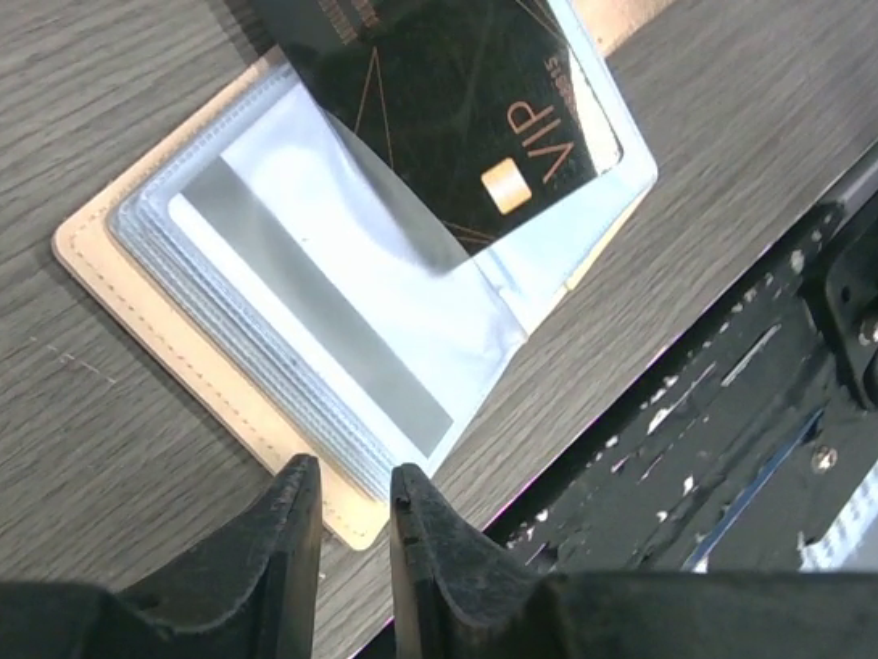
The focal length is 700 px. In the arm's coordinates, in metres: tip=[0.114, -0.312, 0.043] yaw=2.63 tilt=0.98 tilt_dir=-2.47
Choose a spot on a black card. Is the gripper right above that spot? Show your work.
Black card: pixel (447, 76)
Where the gripper would land: (297, 462)
Offset right in the picture ≈ 0.025 m
Offset up in the picture ≈ 0.091 m
Picture right, in the arm's axes = (cos(yaw), sin(yaw)) = (cos(2.63), sin(2.63)) = (-0.872, 0.490)
Picture up, in the arm's axes = (-sin(yaw), cos(yaw)) = (-0.490, -0.872)
Move = offset right × picture right + offset up × picture up = 0.025 × (-0.872, 0.490) + 0.091 × (-0.490, -0.872) = (-0.066, -0.067) m
Goal = tip + move = (0.114, -0.312) + (-0.066, -0.067) = (0.048, -0.379) m
Distance to move = √((-0.066)² + (-0.067)²) = 0.094 m
Lined up (within 0.02 m)? 0.094 ≥ 0.02, so no
